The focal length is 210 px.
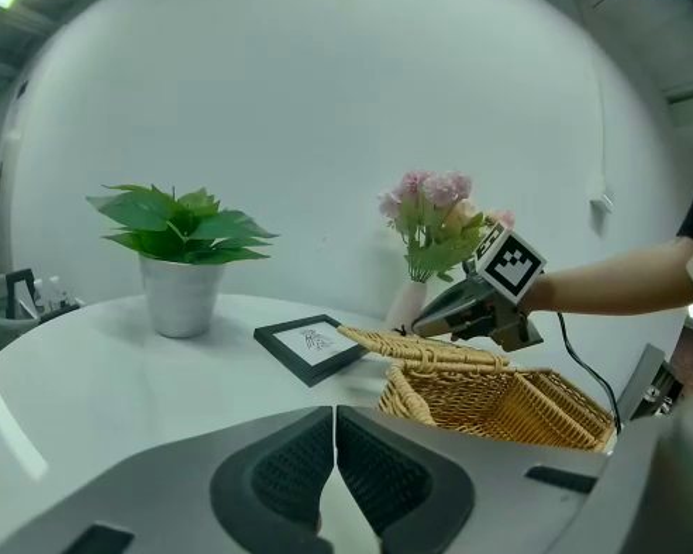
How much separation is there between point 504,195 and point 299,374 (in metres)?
0.61

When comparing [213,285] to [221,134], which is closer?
[213,285]

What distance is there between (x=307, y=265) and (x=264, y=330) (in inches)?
9.54

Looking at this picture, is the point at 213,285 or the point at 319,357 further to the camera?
the point at 319,357

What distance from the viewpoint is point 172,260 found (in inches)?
7.38

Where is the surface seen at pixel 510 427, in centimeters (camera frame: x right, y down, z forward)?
(19.2, 16.5, 17.4)

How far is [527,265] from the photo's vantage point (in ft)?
0.68

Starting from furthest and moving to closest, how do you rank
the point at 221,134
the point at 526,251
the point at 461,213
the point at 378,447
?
the point at 221,134
the point at 461,213
the point at 526,251
the point at 378,447

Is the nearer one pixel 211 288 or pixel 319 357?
pixel 211 288

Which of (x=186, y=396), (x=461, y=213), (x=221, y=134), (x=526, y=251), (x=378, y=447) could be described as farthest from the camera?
(x=221, y=134)

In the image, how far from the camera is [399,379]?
0.438ft

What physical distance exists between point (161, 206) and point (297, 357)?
0.748 feet

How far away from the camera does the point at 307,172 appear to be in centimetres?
46.3

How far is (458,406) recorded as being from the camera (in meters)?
0.19

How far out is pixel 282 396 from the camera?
18.9 centimetres

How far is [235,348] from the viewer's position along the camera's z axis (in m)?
0.24

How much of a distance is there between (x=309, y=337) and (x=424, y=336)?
0.572 ft

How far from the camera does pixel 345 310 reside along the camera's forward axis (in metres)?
0.51

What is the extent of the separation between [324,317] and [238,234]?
0.772ft

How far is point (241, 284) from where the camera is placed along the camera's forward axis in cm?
50.0

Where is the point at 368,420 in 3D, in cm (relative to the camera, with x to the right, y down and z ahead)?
(1.0, 6.2, 8.0)

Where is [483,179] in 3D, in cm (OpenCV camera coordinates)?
(33.5, -24.5, 46.3)

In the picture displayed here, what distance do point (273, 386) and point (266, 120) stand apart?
1.843 ft
